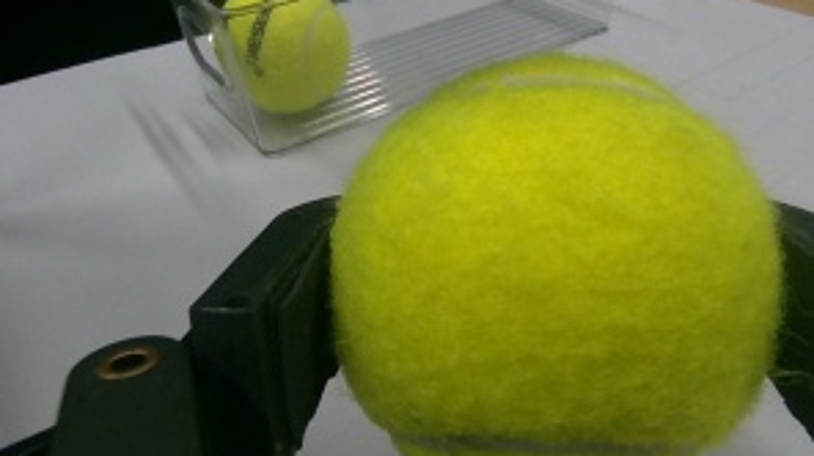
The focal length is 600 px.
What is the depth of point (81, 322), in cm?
20.6
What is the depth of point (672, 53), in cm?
37.1
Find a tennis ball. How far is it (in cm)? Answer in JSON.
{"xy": [554, 237], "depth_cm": 5.1}
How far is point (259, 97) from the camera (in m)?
0.275
